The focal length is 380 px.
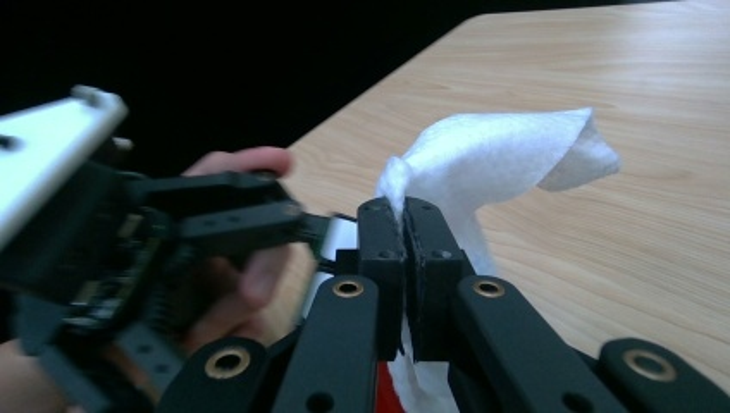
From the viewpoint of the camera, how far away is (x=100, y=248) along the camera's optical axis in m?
0.126

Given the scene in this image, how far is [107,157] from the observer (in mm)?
128

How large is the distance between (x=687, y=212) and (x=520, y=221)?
0.088 meters

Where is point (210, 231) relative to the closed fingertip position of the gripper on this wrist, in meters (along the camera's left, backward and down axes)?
(0.070, -0.038, 0.004)

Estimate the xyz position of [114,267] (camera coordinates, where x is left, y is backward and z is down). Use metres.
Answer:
(0.091, -0.135, 0.022)

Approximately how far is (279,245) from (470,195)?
0.083 metres

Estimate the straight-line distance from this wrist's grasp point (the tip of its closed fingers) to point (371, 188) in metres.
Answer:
0.235

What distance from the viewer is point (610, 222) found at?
0.224 meters

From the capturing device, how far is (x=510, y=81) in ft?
1.274

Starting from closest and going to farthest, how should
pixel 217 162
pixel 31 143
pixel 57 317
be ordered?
1. pixel 31 143
2. pixel 57 317
3. pixel 217 162

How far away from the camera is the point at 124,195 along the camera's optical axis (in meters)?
0.129

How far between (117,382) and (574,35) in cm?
49.1

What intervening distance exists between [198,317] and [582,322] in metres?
0.189

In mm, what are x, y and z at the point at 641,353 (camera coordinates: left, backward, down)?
(-41, -54, 22)

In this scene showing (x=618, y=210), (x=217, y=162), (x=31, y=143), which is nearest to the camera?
(x=31, y=143)

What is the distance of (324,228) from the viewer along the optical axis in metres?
0.149

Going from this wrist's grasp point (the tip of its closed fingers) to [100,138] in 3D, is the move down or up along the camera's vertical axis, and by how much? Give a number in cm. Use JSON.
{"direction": "up", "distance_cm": 2.6}

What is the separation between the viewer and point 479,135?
123 mm

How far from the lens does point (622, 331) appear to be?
17.9cm

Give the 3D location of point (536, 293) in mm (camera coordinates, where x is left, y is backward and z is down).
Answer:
(-97, -210, 49)

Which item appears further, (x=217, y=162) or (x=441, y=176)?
(x=217, y=162)

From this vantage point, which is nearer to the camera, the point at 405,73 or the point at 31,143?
the point at 31,143

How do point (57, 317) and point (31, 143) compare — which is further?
point (57, 317)

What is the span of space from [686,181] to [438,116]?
22.1cm

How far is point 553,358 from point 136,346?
0.129m

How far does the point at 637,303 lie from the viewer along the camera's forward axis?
18.5 centimetres

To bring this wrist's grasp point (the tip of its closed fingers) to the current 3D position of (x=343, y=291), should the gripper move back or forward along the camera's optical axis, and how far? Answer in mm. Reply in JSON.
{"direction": "back", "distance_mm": 42}
